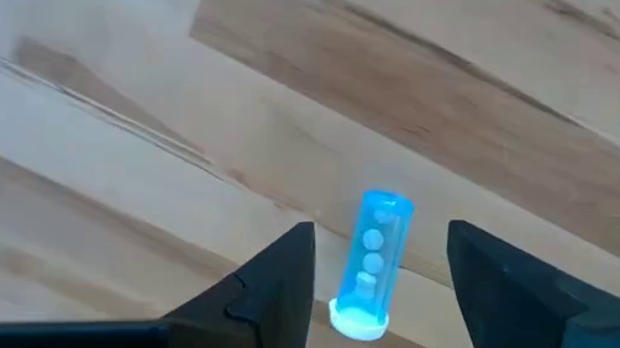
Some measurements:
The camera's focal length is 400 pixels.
Compared with the spot at pixel column 279, row 49, the spot at pixel column 142, row 221 is farther from the lens by 0.03 meters.
Compared with the spot at pixel column 462, row 163, the spot at pixel column 43, row 251 is farther from the lens by 0.03 meters.
Seen from the camera, the spot at pixel column 159, row 314 lies at a depth of 0.21 meters.
From the lens, the spot at pixel column 289, row 206 is about 0.19 meters away.
The distance from the spot at pixel column 462, row 163 to the spot at pixel column 130, row 196 is 0.15 meters.
Seen from the camera, the spot at pixel column 130, row 196 lies at a depth of 0.19 meters.
Straight-line distance, the spot at pixel column 142, row 221 to the spot at pixel column 43, row 251: 0.05 meters.
